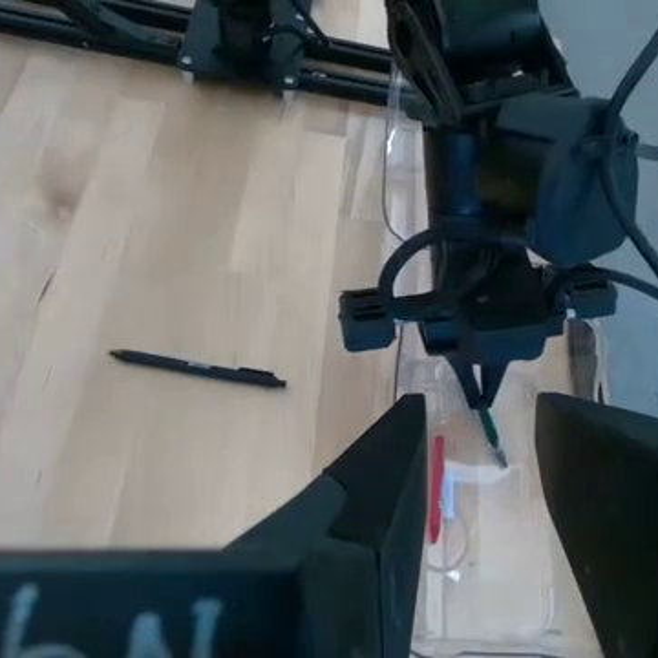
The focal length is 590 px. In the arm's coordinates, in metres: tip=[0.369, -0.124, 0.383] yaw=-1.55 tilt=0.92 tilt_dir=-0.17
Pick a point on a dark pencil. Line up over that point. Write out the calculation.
Dark pencil: pixel (258, 377)
Where the gripper would land: (305, 613)
Gap right in the picture ≈ -0.059 m
Gap up in the picture ≈ 0.181 m
Picture right, in the arm's axes = (cos(yaw), sin(yaw)) = (cos(-1.55), sin(-1.55)) = (0.021, -1.000)
Picture up, in the arm's axes = (-sin(yaw), cos(yaw)) = (1.000, 0.021)
Move = gap right × picture right + gap up × picture up = -0.059 × (0.021, -1.000) + 0.181 × (1.000, 0.021) = (0.180, 0.063) m
Goal = tip + move = (0.369, -0.124) + (0.180, 0.063) = (0.549, -0.061) m
Length of the move = √(0.180² + 0.063²) = 0.191 m
Already lined up (within 0.02 m)? 0.191 ≥ 0.02, so no
